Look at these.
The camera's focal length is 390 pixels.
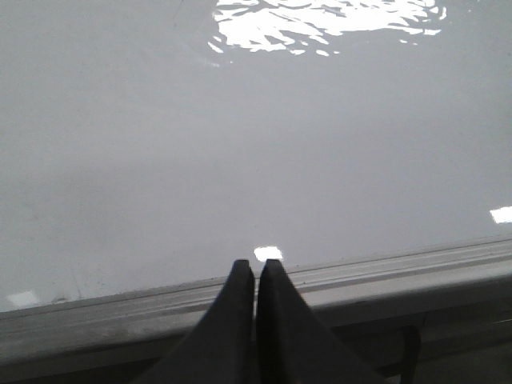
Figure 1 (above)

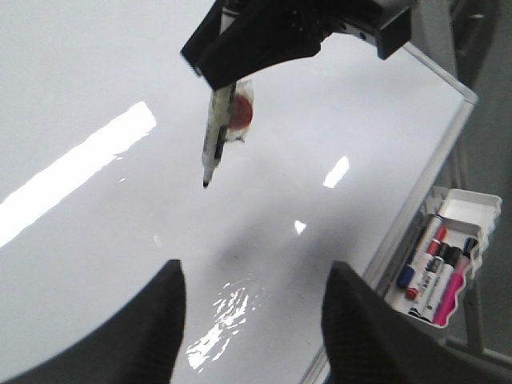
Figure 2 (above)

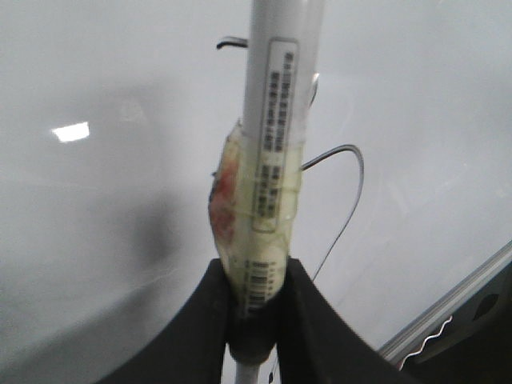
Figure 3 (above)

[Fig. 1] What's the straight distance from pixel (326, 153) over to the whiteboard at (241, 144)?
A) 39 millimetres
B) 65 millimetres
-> A
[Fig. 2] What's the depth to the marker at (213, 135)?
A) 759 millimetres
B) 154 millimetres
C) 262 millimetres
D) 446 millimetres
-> C
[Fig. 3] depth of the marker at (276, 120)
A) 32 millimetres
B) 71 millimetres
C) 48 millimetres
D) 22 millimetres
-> B
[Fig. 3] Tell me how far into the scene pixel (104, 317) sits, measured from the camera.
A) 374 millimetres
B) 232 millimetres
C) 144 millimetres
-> C
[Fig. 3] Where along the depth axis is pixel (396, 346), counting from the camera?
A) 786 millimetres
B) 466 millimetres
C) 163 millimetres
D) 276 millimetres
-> D
